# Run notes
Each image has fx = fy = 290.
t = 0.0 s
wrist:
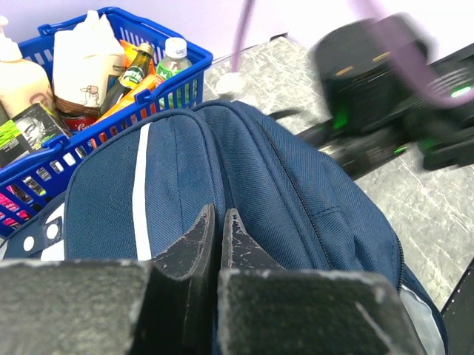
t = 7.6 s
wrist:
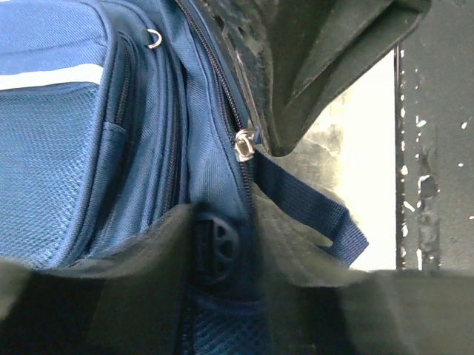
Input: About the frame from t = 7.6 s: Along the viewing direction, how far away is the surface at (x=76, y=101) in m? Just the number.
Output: 0.138
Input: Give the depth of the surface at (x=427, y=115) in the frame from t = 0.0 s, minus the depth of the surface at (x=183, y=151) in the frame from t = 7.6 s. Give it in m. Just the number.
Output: 0.060
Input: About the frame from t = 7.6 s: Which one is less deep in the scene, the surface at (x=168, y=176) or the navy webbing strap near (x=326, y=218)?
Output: surface at (x=168, y=176)
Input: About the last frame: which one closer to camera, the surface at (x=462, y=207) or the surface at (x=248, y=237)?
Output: surface at (x=248, y=237)
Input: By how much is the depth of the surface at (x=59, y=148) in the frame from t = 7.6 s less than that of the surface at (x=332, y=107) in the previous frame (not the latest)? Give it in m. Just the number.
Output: 0.067
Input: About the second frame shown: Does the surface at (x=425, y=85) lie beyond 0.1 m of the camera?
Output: yep
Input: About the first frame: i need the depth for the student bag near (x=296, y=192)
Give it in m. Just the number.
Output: 0.154
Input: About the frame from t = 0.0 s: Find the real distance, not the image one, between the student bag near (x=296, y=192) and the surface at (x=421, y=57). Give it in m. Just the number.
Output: 0.117
